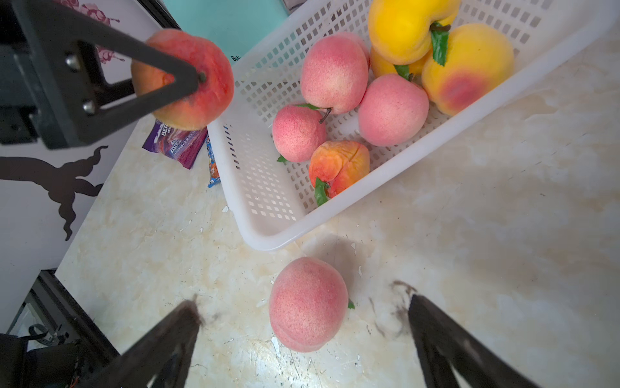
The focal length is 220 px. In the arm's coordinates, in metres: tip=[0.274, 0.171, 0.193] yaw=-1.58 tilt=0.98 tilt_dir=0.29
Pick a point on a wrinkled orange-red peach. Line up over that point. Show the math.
Wrinkled orange-red peach: at (188, 115)
Spot straight below the gripper: (367, 306)
Error right in the picture ≈ -0.095 m
Error up in the picture ≈ 0.127 m
Picture right, in the arm's axes = (cos(yaw), sin(yaw)) = (cos(-1.58), sin(-1.58)) = (-0.009, -1.000)
Picture up, in the arm's axes = (-sin(yaw), cos(yaw)) = (1.000, -0.009)
Move = error right × picture right + error up × picture up = -0.095 × (-0.009, -1.000) + 0.127 × (1.000, -0.009) = (0.128, 0.094) m
Goal = tip + move = (0.274, 0.171) + (0.128, 0.094) = (0.402, 0.265) m
Length of the move = √(0.128² + 0.094²) = 0.159 m
Lined up before moving (within 0.02 m)? 0.159 ≥ 0.02, so no
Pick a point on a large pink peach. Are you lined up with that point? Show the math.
Large pink peach: at (308, 299)
Spot straight below the gripper: (367, 306)
Error right in the picture ≈ -0.039 m
Error up in the picture ≈ 0.005 m
Picture right, in the arm's axes = (cos(yaw), sin(yaw)) = (cos(-1.58), sin(-1.58)) = (-0.009, -1.000)
Picture up, in the arm's axes = (-sin(yaw), cos(yaw)) = (1.000, -0.009)
Move = error right × picture right + error up × picture up = -0.039 × (-0.009, -1.000) + 0.005 × (1.000, -0.009) = (0.005, 0.039) m
Goal = tip + move = (0.274, 0.171) + (0.005, 0.039) = (0.279, 0.210) m
Length of the move = √(0.005² + 0.039²) = 0.039 m
Lined up (within 0.02 m)? 0.039 ≥ 0.02, so no
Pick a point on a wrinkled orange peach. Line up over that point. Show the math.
Wrinkled orange peach: at (341, 159)
Spot straight below the gripper: (367, 306)
Error right in the picture ≈ 0.000 m
Error up in the picture ≈ 0.135 m
Picture right, in the arm's axes = (cos(yaw), sin(yaw)) = (cos(-1.58), sin(-1.58)) = (-0.009, -1.000)
Picture up, in the arm's axes = (-sin(yaw), cos(yaw)) = (1.000, -0.009)
Move = error right × picture right + error up × picture up = 0.000 × (-0.009, -1.000) + 0.135 × (1.000, -0.009) = (0.135, -0.001) m
Goal = tip + move = (0.274, 0.171) + (0.135, -0.001) = (0.409, 0.170) m
Length of the move = √(0.135² + (-0.001)²) = 0.135 m
Lined up before moving (within 0.02 m)? 0.135 ≥ 0.02, so no
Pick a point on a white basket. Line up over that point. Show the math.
White basket: at (550, 28)
Spot straight below the gripper: (367, 306)
Error right in the picture ≈ 0.196 m
Error up in the picture ≈ 0.207 m
Picture right, in the arm's axes = (cos(yaw), sin(yaw)) = (cos(-1.58), sin(-1.58)) = (-0.009, -1.000)
Picture up, in the arm's axes = (-sin(yaw), cos(yaw)) = (1.000, -0.009)
Move = error right × picture right + error up × picture up = 0.196 × (-0.009, -1.000) + 0.207 × (1.000, -0.009) = (0.205, -0.198) m
Goal = tip + move = (0.274, 0.171) + (0.205, -0.198) = (0.479, -0.027) m
Length of the move = √(0.205² + (-0.198)²) = 0.285 m
Lined up before moving (within 0.02 m)? 0.285 ≥ 0.02, so no
